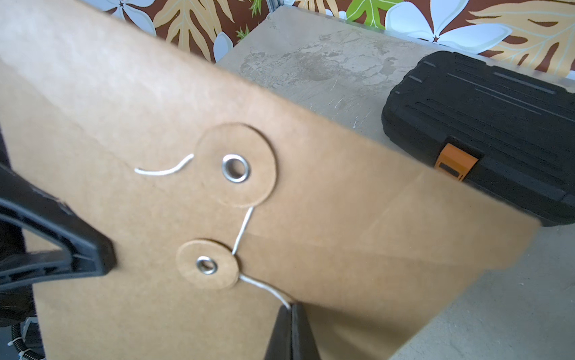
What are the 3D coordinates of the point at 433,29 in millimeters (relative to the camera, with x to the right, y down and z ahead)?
(296, -283, 465)

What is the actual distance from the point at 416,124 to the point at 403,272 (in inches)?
11.31

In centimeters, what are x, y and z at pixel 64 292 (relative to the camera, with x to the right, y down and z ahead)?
(-11.3, 5.3, 11.4)

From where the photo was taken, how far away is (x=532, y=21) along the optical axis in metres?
0.356

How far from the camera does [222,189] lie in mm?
68

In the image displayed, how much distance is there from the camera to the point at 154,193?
0.253 feet

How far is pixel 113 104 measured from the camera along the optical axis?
6.5 cm

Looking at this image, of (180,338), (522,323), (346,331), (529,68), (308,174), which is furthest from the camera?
(529,68)

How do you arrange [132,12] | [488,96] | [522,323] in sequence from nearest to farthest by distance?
[522,323], [488,96], [132,12]

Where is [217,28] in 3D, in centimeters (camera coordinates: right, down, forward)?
(-19.5, -39.4, 65.2)

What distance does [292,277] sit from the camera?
0.263 feet

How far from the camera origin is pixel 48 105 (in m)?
0.072

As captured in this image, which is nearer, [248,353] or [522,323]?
[248,353]

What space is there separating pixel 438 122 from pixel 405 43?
26.6 centimetres

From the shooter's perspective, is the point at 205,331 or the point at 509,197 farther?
the point at 509,197

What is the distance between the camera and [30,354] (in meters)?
0.362

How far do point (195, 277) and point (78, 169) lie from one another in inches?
2.14

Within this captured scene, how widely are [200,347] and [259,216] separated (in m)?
0.081

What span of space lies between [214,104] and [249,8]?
0.782m

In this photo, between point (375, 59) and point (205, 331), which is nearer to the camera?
point (205, 331)

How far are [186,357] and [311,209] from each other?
107 mm

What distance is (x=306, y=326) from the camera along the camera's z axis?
78 mm

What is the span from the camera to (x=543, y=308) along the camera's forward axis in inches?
9.28
